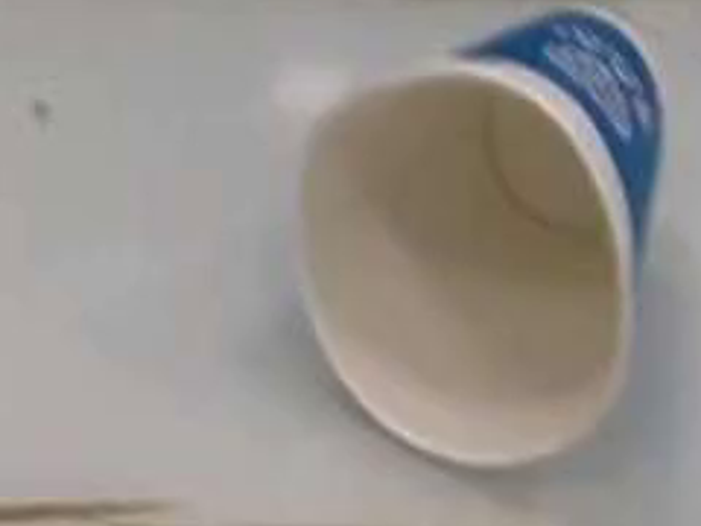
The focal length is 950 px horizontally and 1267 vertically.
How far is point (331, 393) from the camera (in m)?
0.284
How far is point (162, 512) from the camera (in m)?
0.257
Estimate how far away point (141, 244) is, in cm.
33.6
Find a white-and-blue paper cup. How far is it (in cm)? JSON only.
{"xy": [477, 194], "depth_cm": 25.2}
